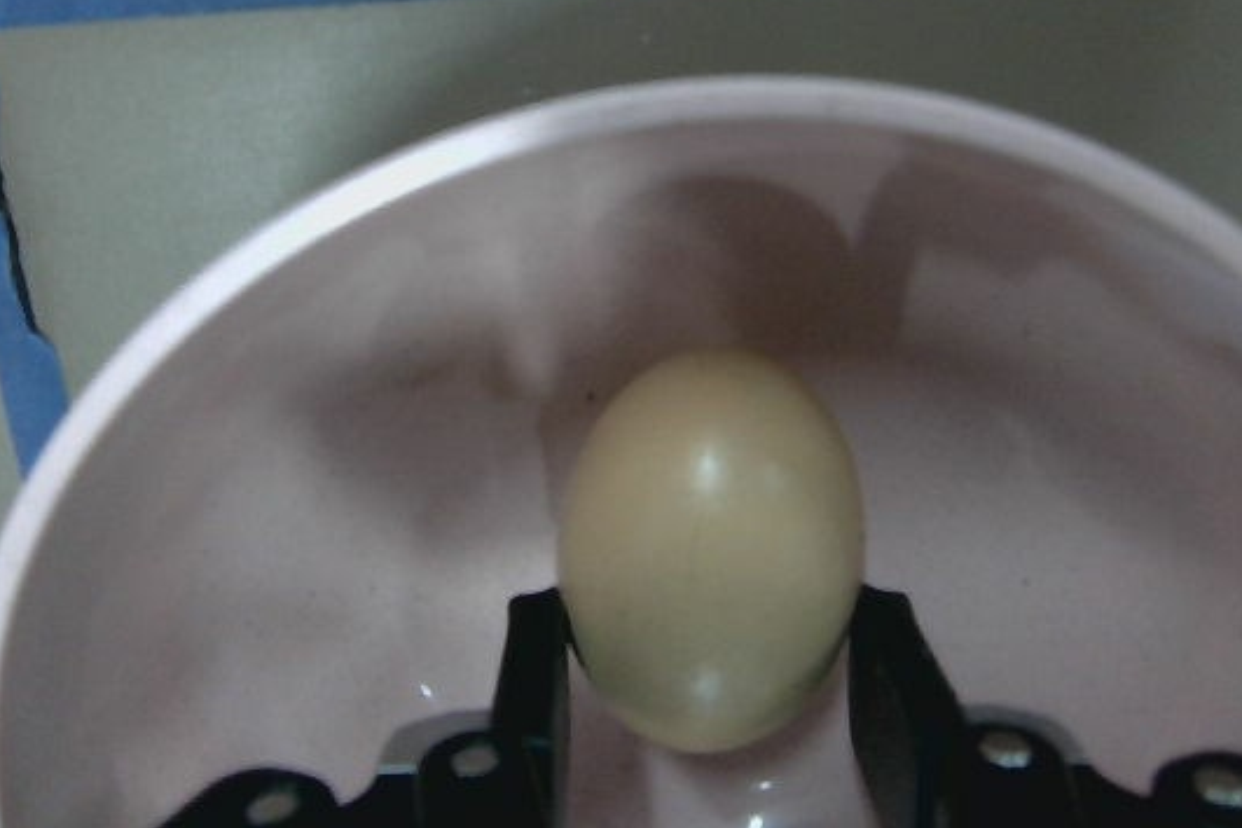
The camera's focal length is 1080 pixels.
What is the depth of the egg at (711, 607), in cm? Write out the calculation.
Physical size ≈ 4.9 cm
Edge pixels: (711, 352), (711, 749)
Size in pixels = 749 - 352 = 397 px
Depth = focal length · physical size / size in pixels = 1080 · 4.9 / 397 = 13.3 cm
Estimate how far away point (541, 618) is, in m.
0.131
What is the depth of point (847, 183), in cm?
12.8
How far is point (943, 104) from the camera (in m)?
0.160
